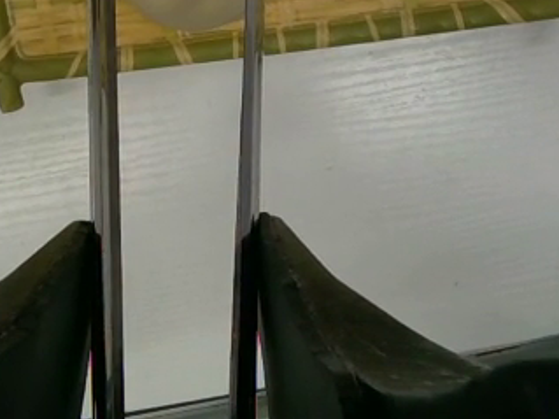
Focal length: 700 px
Is pixel (149,376) or pixel (197,60) the nearer one?
Answer: pixel (197,60)
Give me the range from the camera to pixel (545,88). (Unit: meters)
Answer: approx. 0.27 m
What depth would a depth sensor at the camera report for pixel (537,241) in meters?
Answer: approx. 0.30 m
What is the distance between the camera and pixel (16,249) in meters?
Answer: approx. 0.28 m
